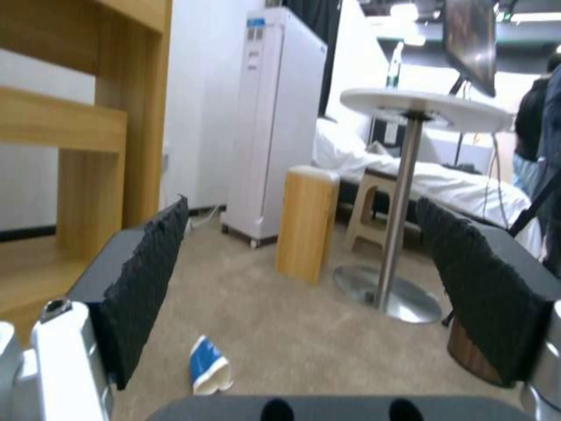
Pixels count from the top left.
The scene depth at the spot at pixel (105, 74) is ninety-six centimetres.
In camera coordinates, the spot at pixel (184, 293) has a depth of one hundred six centimetres.
Seen from the camera, the spot at pixel (342, 321) lies at a depth of one hundred eleven centimetres.
Between the spot at pixel (188, 306) and the spot at pixel (556, 334), the greater distance from the camera belongs to the spot at pixel (188, 306).
The depth of the spot at pixel (99, 31) is ninety-five centimetres.
